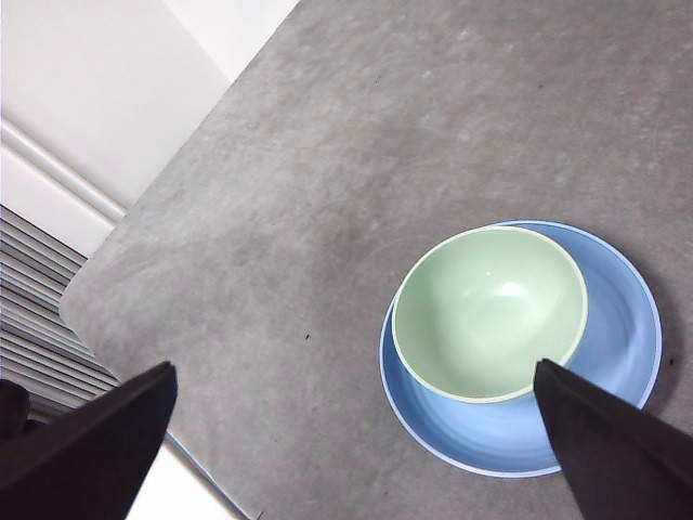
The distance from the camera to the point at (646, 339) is 32.0 cm.
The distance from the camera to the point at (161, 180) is 79.8 cm.
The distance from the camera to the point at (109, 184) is 137.3 cm.
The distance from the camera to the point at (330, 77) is 72.0 cm.
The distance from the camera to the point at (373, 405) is 40.5 cm.
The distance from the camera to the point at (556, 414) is 11.0 cm.
